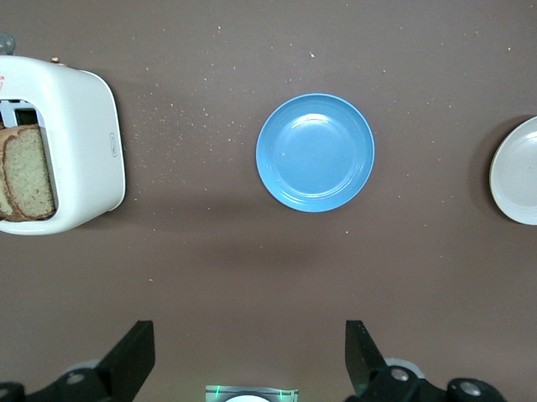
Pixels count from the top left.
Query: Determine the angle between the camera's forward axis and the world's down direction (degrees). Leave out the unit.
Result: 13
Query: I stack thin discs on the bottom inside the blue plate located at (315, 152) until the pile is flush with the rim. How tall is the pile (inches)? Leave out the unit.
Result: 0.6
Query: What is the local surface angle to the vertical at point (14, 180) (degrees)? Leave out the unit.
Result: 3
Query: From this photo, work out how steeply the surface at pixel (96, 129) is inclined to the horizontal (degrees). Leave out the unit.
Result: 90
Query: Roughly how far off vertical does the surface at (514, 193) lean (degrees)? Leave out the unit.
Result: 83
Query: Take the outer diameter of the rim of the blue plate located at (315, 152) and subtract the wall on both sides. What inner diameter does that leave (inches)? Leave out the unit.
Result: 7.3
